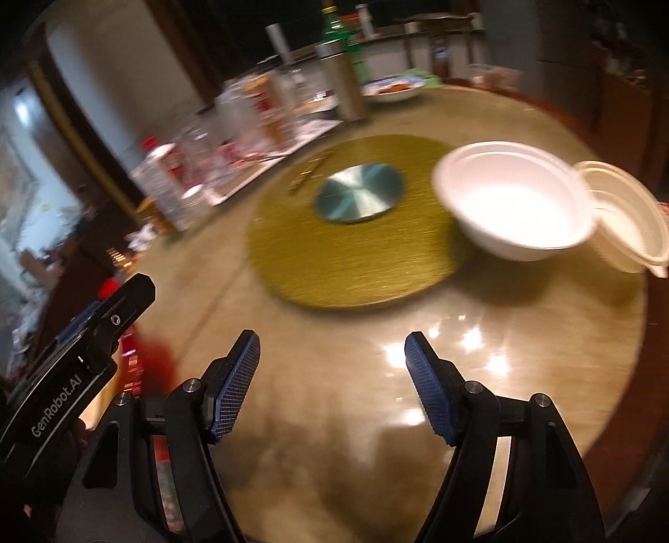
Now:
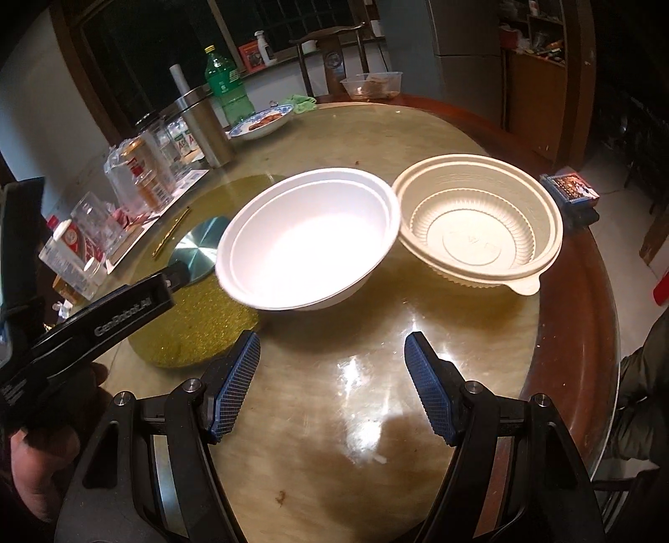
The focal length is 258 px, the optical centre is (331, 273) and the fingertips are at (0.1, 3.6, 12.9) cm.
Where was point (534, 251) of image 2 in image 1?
[654, 251]
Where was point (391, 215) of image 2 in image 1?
[581, 200]
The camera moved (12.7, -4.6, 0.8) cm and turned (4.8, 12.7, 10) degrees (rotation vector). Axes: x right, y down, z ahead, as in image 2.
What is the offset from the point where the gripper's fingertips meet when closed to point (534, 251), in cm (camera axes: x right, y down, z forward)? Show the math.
Same point in image 1: (654, 251)
Lens distortion: too large to triangulate
Depth: about 15.9 cm
Right of the camera: about 16.3 cm
Down from the camera: about -1.7 cm
Offset = (right, down, depth) - fingertips = (16.3, -1.7, 15.9) - (0.1, 3.6, 12.9) = (16.2, -5.3, 3.0) cm
Between the fingers? no
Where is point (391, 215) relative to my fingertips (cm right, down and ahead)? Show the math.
Same point in image 1: (581, 200)
Lens distortion: too large to triangulate
Depth: about 17.3 cm
Right of the camera: about 4.2 cm
Down from the camera: about -4.0 cm
Offset = (right, down, depth) - fingertips = (4.2, -4.0, 17.3) - (0.1, 3.6, 12.9) = (4.1, -7.6, 4.4) cm
Between the fingers? no
